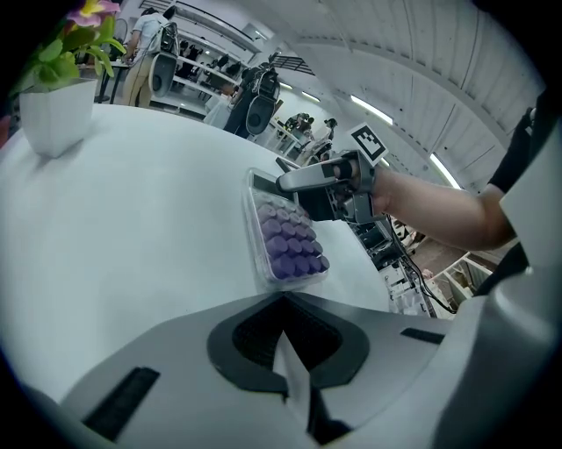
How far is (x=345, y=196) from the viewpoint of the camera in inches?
8.12

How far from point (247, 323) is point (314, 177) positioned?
175mm

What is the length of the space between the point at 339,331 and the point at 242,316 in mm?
54

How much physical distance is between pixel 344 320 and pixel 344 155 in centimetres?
19.5

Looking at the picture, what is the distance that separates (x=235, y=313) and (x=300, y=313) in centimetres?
4.3

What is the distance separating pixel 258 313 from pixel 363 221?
0.644ft

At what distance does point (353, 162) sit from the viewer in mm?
162

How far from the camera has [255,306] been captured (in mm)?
81

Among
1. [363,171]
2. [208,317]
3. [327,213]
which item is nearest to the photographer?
[208,317]

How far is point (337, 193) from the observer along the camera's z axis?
0.696 feet

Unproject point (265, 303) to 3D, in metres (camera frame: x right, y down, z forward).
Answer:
(-0.010, 0.051, 0.085)

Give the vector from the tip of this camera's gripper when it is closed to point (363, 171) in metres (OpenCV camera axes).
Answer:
(0.105, -0.133, 0.044)

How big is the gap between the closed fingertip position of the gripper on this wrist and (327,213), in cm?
17.3

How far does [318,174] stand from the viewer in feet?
0.555

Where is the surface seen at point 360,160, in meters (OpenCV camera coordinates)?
(0.107, -0.093, 0.150)

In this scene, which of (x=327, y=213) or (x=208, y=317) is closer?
(x=208, y=317)

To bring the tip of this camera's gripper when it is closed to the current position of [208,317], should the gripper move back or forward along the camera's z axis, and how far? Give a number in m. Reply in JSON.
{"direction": "back", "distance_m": 0.043}

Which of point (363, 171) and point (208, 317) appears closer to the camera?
point (208, 317)

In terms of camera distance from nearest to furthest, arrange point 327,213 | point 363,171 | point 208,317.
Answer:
1. point 208,317
2. point 363,171
3. point 327,213

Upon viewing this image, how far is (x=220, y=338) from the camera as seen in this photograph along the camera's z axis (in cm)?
5.0

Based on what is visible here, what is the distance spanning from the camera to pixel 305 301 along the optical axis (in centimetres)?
8.8

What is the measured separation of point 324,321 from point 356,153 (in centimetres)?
19.7

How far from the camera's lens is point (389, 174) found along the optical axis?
0.172 m

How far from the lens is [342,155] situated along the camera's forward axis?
166 millimetres

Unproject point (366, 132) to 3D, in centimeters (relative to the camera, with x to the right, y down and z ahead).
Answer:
(13.0, -14.7, 15.4)

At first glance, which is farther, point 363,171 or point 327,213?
point 327,213
